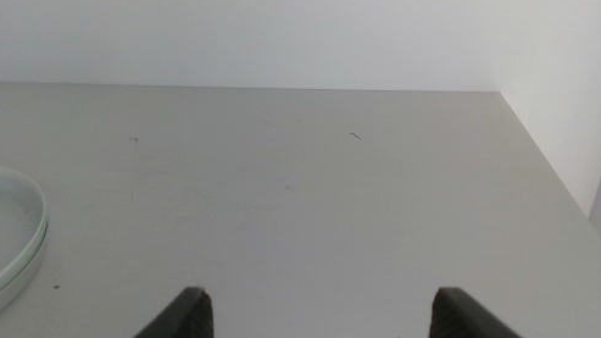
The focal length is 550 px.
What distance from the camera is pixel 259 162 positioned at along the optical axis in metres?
0.486

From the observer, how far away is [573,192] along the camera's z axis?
2.316 ft

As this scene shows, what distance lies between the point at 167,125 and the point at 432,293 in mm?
333

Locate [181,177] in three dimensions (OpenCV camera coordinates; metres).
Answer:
(-0.102, 0.007, 0.467)

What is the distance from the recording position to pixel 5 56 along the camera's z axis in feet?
2.130

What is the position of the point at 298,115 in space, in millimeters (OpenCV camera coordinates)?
(-3, -57, 582)

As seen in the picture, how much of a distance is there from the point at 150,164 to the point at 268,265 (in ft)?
0.592

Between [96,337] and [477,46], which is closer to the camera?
[96,337]

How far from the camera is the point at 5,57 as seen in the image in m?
0.650

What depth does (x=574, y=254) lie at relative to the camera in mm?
374

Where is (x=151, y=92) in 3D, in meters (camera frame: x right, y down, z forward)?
(-0.174, -0.090, 0.643)

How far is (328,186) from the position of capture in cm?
45.2

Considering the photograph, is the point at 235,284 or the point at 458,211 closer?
the point at 235,284

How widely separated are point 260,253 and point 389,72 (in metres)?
0.336

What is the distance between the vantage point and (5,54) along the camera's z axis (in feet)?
2.127

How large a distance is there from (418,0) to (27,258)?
454 mm

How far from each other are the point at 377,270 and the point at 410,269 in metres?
0.022

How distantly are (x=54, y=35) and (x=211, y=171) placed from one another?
11.97 inches

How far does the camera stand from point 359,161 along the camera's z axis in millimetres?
489

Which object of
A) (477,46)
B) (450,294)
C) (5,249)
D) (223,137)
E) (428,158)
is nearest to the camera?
(450,294)

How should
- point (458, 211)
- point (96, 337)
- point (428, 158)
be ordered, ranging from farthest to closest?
point (428, 158) → point (458, 211) → point (96, 337)

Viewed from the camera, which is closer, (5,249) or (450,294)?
(450,294)

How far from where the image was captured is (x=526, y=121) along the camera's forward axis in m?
0.660
